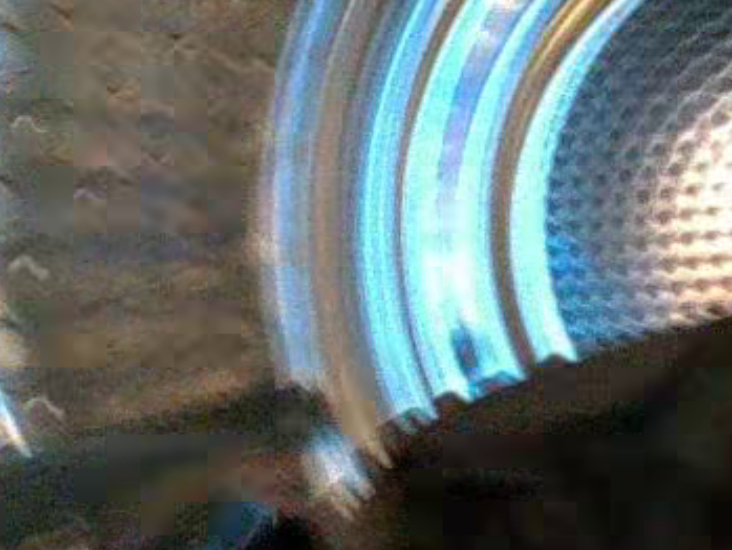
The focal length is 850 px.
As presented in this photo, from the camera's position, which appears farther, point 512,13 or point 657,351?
point 512,13

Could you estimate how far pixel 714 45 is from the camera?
0.433 metres

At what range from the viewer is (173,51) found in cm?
43.0

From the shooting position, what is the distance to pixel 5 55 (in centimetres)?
37.1

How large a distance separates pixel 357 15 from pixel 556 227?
0.547ft

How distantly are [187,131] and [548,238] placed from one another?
21.3 cm

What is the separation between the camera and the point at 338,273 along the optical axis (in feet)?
1.626

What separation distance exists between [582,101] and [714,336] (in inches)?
14.30

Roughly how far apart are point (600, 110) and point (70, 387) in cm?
31.6

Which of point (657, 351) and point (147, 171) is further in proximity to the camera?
point (147, 171)

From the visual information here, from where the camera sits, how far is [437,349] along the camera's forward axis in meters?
0.495

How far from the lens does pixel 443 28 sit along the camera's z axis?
47.3 centimetres

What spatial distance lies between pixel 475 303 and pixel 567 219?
0.073m

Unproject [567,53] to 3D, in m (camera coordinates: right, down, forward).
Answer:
(0.116, -0.127, 0.479)

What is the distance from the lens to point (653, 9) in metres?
0.453

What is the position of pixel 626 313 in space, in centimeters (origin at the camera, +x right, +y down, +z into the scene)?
(14.7, 2.2, 47.1)

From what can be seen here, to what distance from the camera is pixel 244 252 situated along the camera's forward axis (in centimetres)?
48.4

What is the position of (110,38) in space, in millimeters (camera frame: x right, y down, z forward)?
(-121, -112, 406)

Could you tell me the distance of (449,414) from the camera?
13.3cm

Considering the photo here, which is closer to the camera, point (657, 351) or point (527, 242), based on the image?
point (657, 351)

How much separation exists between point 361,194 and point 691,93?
19.0cm
